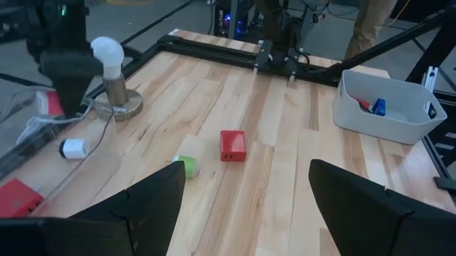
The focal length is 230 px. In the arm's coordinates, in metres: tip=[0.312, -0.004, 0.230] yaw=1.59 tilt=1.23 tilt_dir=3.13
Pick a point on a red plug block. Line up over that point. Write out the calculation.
Red plug block: at (233, 153)
Going straight down, the gripper lands: below the image
Error right in the image ≈ 0.016 m
Error up in the image ≈ 0.228 m
Image right, in the arm's axes = (cos(yaw), sin(yaw)) = (cos(1.59), sin(1.59)) = (-0.019, 1.000)
Image up, in the arm's axes = (-sin(yaw), cos(yaw)) = (-1.000, -0.019)
Move = error right × image right + error up × image up = 0.016 × (-0.019, 1.000) + 0.228 × (-1.000, -0.019) = (-0.228, 0.012) m
Goal = tip + move = (0.312, -0.004) + (-0.228, 0.012) = (0.084, 0.008) m
Distance to move = √((-0.228)² + 0.012²) = 0.228 m
Lined up already (within 0.02 m)? 0.228 ≥ 0.02, so no
